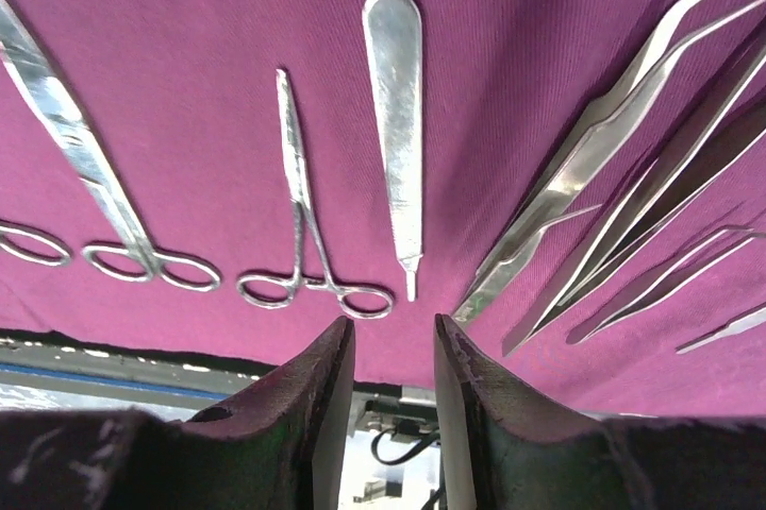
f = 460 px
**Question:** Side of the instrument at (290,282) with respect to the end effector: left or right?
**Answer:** Should be left.

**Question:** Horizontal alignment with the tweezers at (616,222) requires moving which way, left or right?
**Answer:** Right, that's it.

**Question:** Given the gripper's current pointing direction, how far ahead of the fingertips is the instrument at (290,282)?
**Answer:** 30 mm.

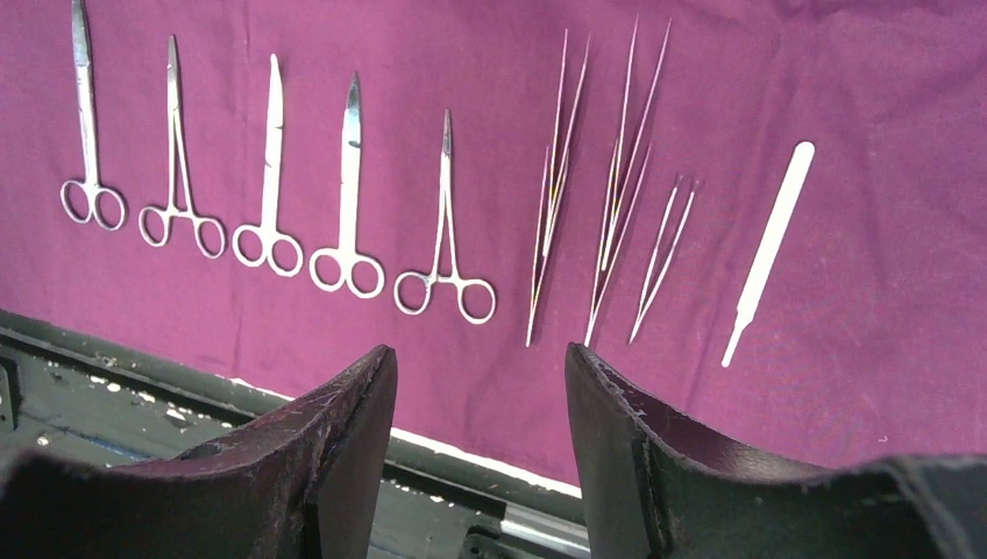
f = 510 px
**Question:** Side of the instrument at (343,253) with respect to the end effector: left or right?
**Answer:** Should be left.

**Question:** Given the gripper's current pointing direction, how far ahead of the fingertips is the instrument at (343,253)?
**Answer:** 144 mm.

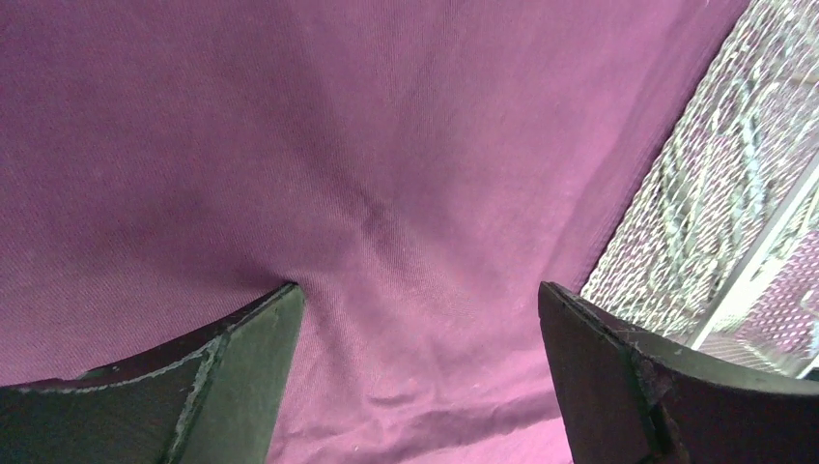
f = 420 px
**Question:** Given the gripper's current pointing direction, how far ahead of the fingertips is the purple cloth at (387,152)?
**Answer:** 32 mm.

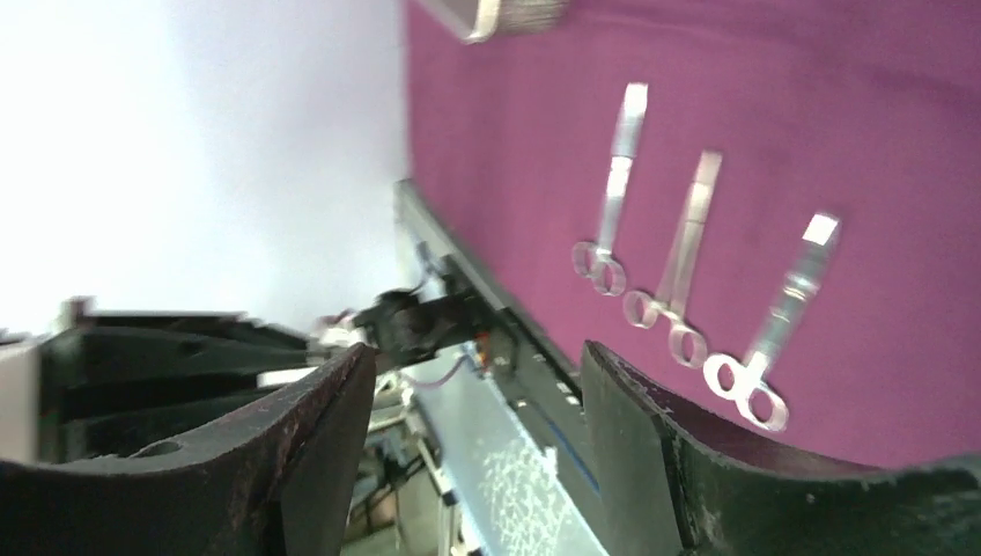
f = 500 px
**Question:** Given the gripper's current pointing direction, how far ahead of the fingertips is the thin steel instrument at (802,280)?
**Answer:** 81 mm.

